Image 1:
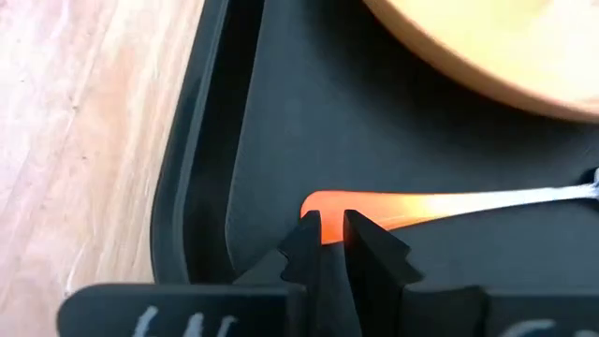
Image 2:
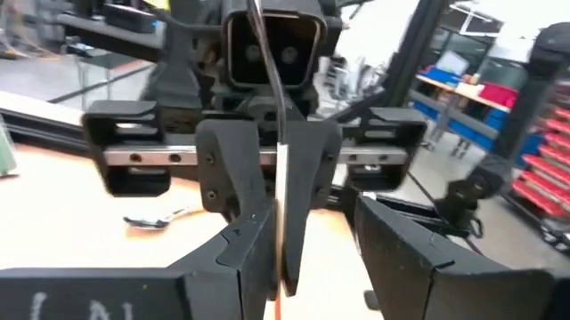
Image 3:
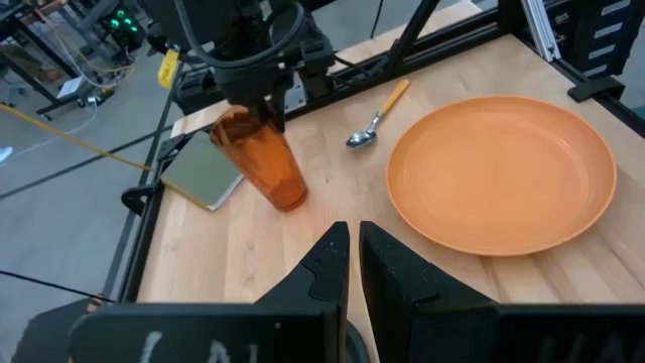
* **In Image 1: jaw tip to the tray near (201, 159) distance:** 2.0 inches
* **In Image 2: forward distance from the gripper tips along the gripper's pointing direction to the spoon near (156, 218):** 9.7 inches
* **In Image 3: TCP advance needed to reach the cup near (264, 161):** 12.1 inches
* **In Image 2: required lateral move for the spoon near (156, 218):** left
